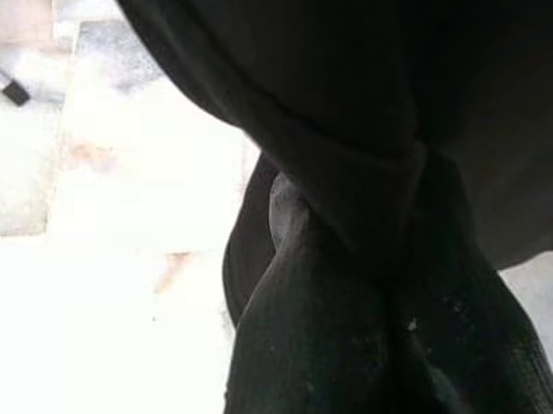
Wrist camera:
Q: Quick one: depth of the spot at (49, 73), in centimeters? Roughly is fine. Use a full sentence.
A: The spot at (49, 73) sits 83cm from the camera.
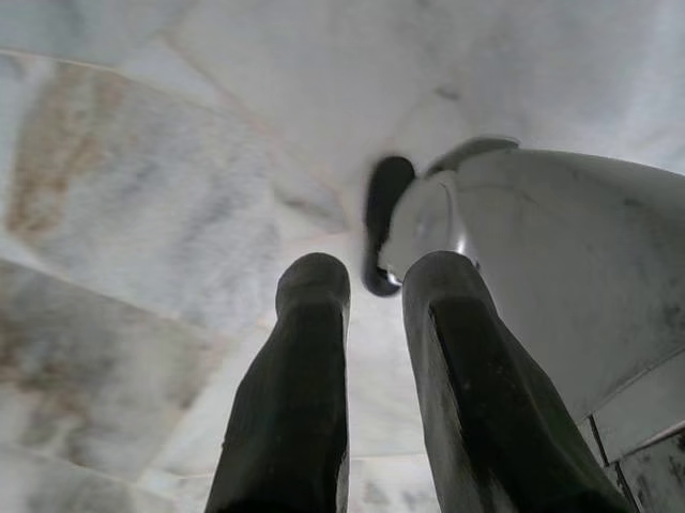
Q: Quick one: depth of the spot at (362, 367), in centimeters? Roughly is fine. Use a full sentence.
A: The spot at (362, 367) sits 65cm from the camera.
